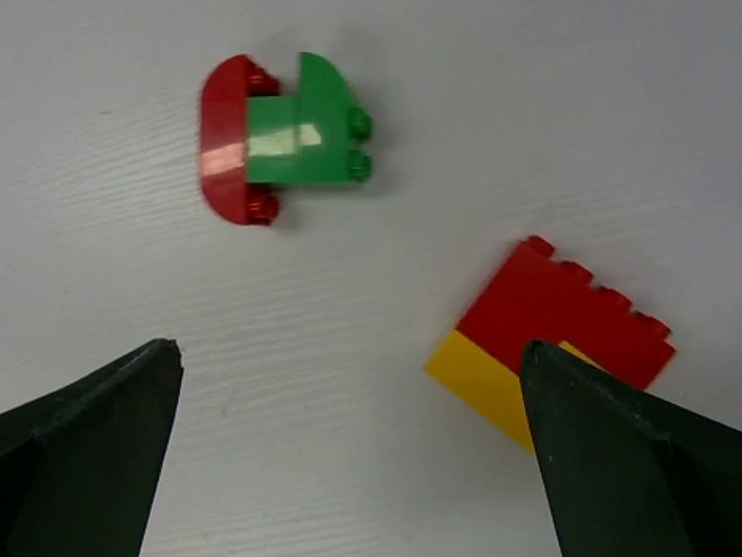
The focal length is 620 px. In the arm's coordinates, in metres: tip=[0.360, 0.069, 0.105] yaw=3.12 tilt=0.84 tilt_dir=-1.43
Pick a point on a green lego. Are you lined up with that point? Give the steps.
Green lego: at (305, 136)
Where the gripper would land, going straight down: (397, 310)
Offset right in the picture ≈ -0.029 m
Offset up in the picture ≈ 0.065 m
Picture right, in the arm's axes = (cos(yaw), sin(yaw)) = (cos(3.12), sin(3.12)) = (-1.000, 0.022)
Picture up, in the arm's axes = (-sin(yaw), cos(yaw)) = (-0.022, -1.000)
Move = offset right × picture right + offset up × picture up = -0.029 × (-1.000, 0.022) + 0.065 × (-0.022, -1.000) = (0.028, -0.066) m
New position = tip + move = (0.360, 0.069) + (0.028, -0.066) = (0.388, 0.003) m
Length of the move = √(0.028² + (-0.066)²) = 0.072 m
Lined up (within 0.02 m)? 0.072 ≥ 0.02, so no
